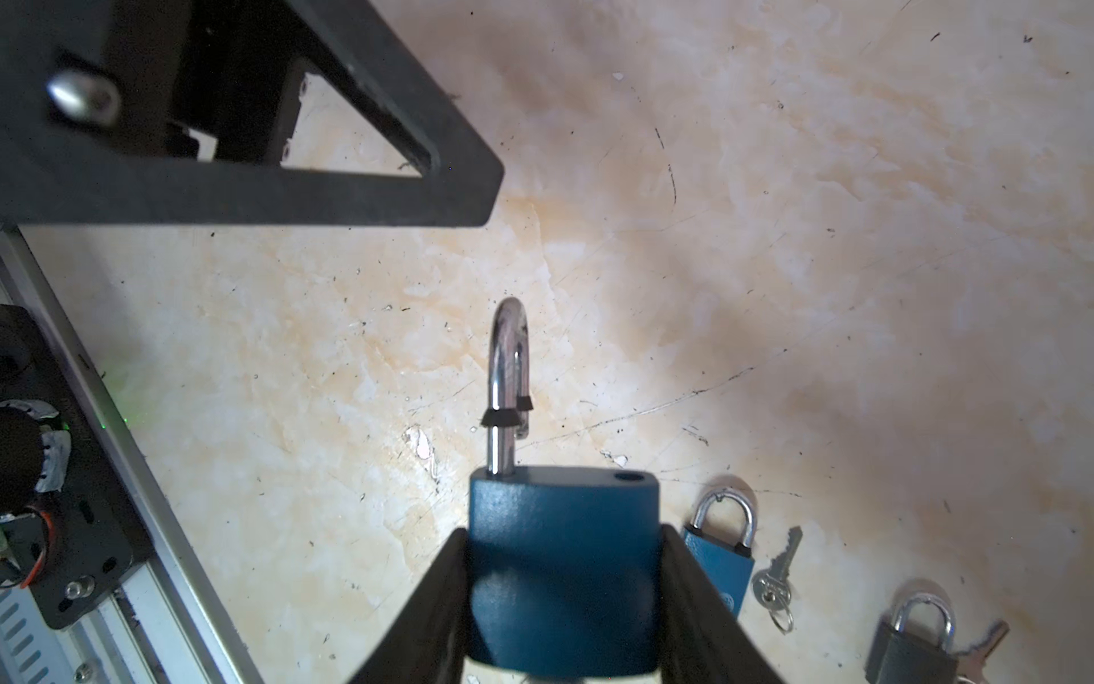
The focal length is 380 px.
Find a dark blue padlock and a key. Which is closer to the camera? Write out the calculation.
Dark blue padlock: at (564, 528), depth ≈ 8.3 cm
Key: at (970, 659), depth ≈ 19.1 cm
Comparison: 8.3 < 19.1
Answer: dark blue padlock
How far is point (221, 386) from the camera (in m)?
0.251
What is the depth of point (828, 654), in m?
0.199
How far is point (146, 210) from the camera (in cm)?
6.2
